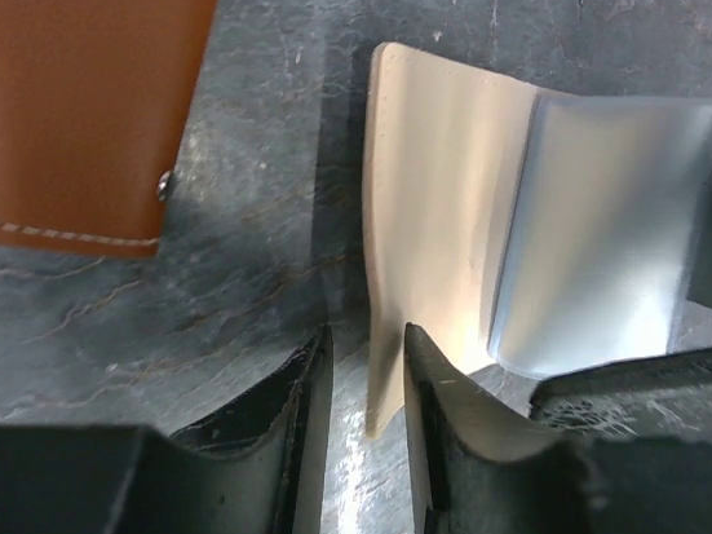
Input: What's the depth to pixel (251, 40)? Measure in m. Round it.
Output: 0.12m
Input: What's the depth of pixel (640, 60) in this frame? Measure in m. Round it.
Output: 0.20m
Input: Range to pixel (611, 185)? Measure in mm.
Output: 151mm
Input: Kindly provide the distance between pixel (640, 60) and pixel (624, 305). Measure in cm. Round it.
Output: 11cm
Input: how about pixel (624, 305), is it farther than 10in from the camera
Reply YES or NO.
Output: NO
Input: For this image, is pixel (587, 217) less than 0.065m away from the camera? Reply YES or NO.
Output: NO
